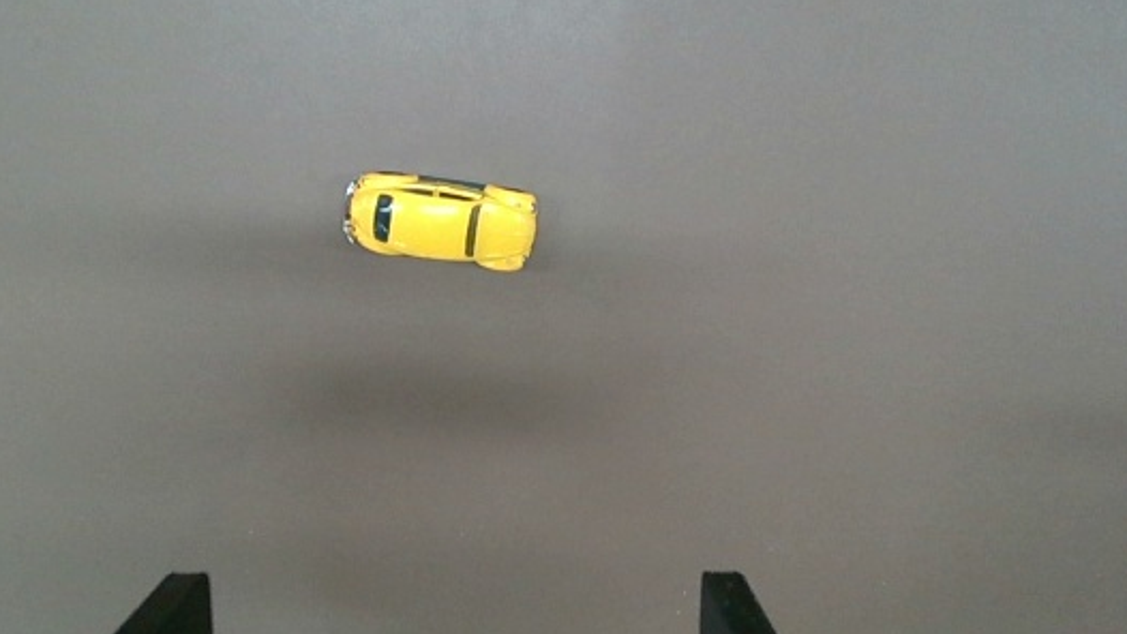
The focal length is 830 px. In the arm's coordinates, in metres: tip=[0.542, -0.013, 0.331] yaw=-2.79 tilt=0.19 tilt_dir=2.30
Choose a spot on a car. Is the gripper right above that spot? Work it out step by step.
Car: at (438, 221)
Where the gripper would land: (454, 243)
Error right in the image ≈ -0.008 m
Error up in the image ≈ 0.013 m
Image right, in the arm's axes = (cos(yaw), sin(yaw)) = (cos(-2.79), sin(-2.79)) = (-0.939, -0.344)
Image up, in the arm's axes = (-sin(yaw), cos(yaw)) = (0.344, -0.939)
Move = error right · image right + error up · image up = -0.008 · (-0.939, -0.344) + 0.013 · (0.344, -0.939) = (0.012, -0.009) m
New position = tip + move = (0.542, -0.013) + (0.012, -0.009) = (0.554, -0.022) m
Distance to move = √(0.012² + (-0.009)²) = 0.015 m
Lined up (within 0.02 m)? 0.015 < 0.02, so yes
